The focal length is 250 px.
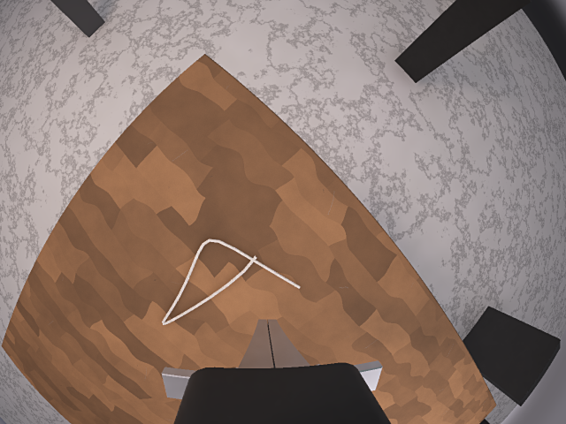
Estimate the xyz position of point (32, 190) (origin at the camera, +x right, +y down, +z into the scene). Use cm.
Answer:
(-149.9, -13.4, 94.7)

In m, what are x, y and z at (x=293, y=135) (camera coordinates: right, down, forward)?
(0.012, -0.086, 0.273)

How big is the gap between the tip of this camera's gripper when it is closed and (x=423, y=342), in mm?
304

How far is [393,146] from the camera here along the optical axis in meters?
1.180

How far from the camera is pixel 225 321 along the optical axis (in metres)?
0.272

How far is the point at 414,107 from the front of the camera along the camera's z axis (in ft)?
3.907

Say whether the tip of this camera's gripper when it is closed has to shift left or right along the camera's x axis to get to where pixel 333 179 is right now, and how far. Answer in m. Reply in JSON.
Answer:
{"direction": "right", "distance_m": 0.068}

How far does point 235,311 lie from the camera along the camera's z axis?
273 mm

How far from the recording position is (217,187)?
26.5cm

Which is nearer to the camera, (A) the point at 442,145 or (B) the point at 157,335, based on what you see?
(B) the point at 157,335

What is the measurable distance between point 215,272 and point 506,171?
2.051 meters

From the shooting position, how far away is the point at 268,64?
1.091 metres

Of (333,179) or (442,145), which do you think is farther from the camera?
(442,145)

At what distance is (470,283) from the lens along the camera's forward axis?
128.9 cm

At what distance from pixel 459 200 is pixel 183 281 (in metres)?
1.545

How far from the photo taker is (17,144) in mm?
908

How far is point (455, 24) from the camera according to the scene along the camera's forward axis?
0.678 meters

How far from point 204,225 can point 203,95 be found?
0.499 feet

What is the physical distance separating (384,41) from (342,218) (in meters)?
1.453

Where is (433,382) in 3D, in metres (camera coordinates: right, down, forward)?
(0.280, 0.300, 0.318)

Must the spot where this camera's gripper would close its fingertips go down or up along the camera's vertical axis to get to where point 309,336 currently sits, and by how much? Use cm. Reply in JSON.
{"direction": "down", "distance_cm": 8.1}

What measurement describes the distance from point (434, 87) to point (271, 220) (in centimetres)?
154.4

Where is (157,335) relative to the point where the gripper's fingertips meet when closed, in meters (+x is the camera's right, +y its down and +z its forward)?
(-0.147, 0.085, 0.108)

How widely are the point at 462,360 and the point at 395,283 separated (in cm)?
27.0
